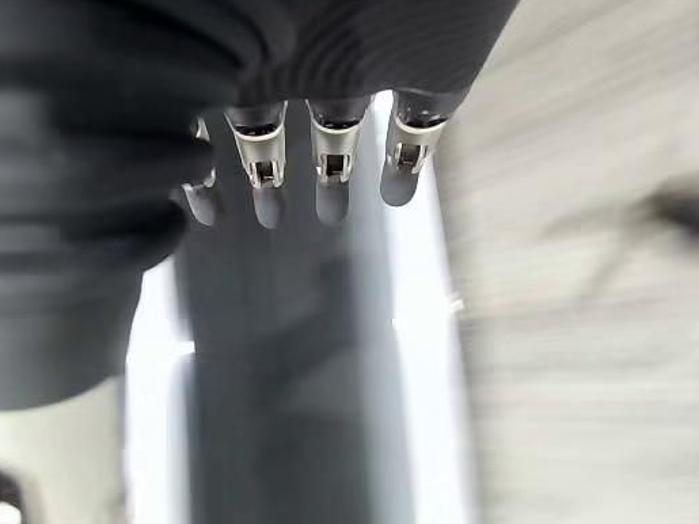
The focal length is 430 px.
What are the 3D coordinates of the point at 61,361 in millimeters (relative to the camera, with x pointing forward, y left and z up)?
(53, 39, -13)

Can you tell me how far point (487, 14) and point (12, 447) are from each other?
100 mm

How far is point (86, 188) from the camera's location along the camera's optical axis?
0.044m

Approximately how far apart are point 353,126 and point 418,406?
615 millimetres

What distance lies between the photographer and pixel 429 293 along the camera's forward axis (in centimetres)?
67.9

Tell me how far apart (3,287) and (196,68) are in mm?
33

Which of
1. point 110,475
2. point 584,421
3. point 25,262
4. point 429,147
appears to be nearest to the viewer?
point 25,262

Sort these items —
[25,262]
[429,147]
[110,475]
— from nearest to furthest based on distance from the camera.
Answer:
1. [25,262]
2. [110,475]
3. [429,147]

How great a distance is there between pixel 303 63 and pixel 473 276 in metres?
0.613

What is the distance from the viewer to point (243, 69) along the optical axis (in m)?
0.061

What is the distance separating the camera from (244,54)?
5.8 centimetres

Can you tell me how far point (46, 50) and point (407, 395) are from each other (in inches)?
27.46

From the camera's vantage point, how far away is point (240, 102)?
0.083m

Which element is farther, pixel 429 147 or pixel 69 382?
pixel 429 147

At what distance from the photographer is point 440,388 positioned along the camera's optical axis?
67.4 cm

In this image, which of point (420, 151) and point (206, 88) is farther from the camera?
point (420, 151)

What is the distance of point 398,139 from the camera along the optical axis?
14.1 centimetres

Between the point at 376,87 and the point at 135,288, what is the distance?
2.36 inches

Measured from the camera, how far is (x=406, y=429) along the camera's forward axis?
686mm

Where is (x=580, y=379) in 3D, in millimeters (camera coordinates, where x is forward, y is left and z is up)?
(611, -306, -158)

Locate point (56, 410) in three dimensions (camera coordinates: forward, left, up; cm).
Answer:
(5.9, 4.4, -2.2)

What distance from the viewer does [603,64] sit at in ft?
1.986
